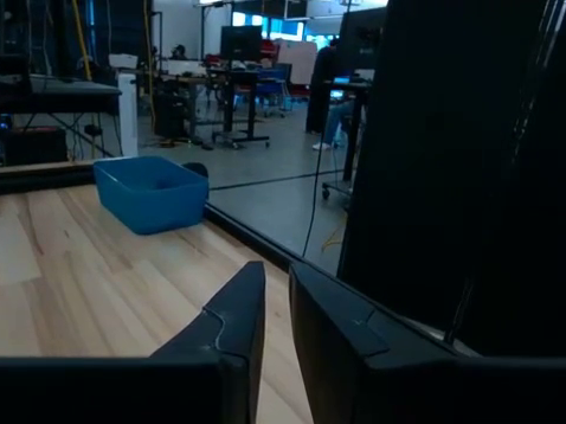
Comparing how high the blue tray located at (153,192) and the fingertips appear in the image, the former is higher.
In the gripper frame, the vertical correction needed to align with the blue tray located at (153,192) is 0.099 meters down.
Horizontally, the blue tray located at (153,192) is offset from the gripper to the left.
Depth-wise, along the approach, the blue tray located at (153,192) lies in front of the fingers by 0.395 meters.
